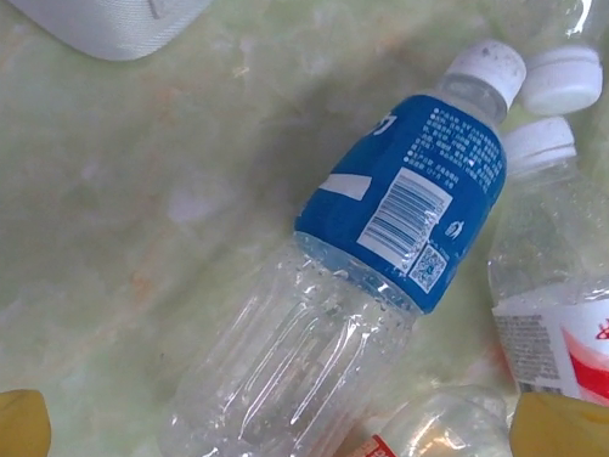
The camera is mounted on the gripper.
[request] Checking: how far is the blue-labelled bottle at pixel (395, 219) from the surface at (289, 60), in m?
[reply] 0.112
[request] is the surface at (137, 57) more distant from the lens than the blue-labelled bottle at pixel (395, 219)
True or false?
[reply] true
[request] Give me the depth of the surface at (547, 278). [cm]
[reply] 19.1
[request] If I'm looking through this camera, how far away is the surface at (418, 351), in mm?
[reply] 229
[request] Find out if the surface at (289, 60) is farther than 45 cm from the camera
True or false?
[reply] false
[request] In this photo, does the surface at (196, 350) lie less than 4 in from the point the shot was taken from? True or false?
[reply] false
